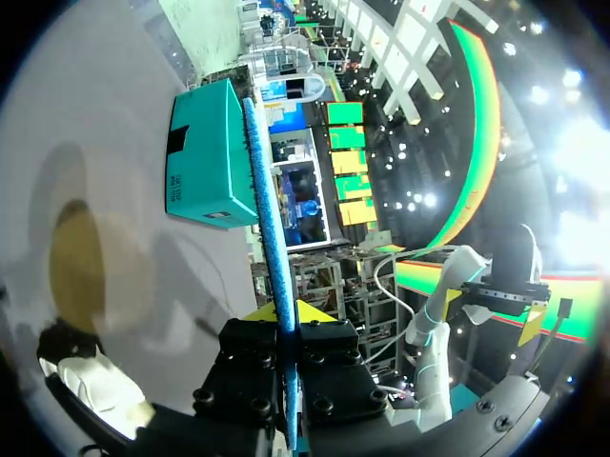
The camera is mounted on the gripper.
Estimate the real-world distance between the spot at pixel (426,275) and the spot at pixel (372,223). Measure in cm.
289.3
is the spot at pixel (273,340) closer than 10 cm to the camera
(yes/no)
Yes
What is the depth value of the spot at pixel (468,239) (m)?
3.776
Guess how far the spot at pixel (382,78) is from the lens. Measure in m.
5.264
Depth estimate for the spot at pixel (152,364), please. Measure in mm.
187
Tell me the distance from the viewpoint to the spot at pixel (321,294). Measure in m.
2.296
